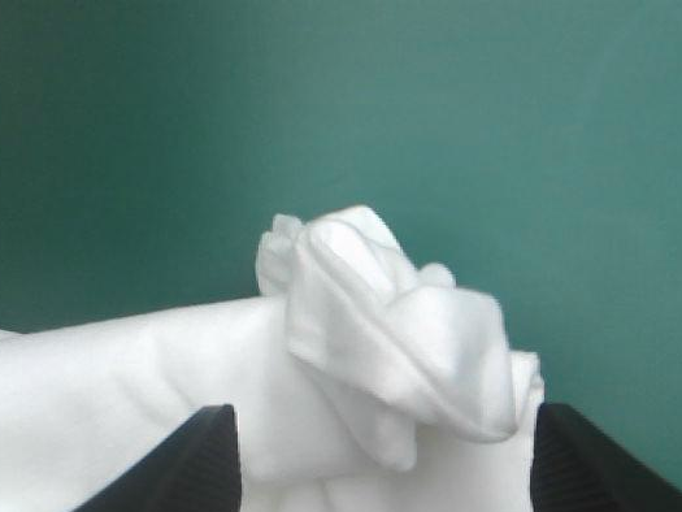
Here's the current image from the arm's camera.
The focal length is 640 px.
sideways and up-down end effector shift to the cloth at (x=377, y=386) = 0.1 cm to the left; 1.7 cm up
